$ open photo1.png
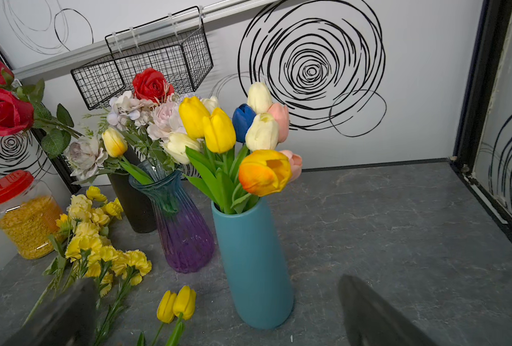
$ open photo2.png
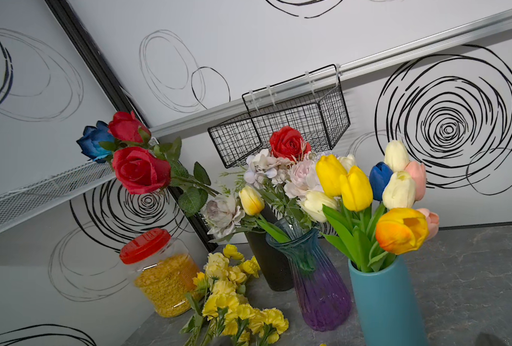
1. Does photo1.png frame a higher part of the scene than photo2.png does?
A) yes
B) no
B
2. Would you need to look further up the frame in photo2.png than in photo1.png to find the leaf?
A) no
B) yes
A
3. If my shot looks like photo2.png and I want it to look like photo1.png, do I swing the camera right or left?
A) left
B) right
B
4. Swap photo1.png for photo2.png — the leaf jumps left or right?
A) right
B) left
A
